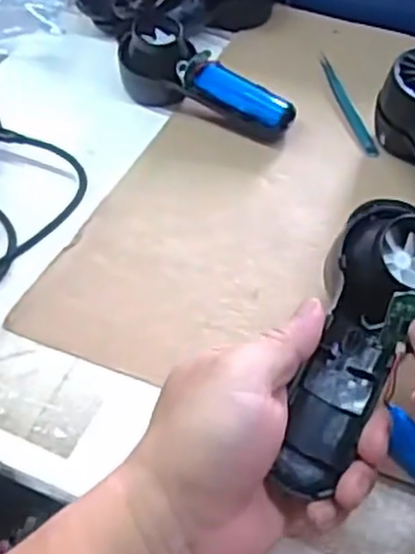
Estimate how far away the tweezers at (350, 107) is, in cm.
60.2
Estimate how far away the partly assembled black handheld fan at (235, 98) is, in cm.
58.1
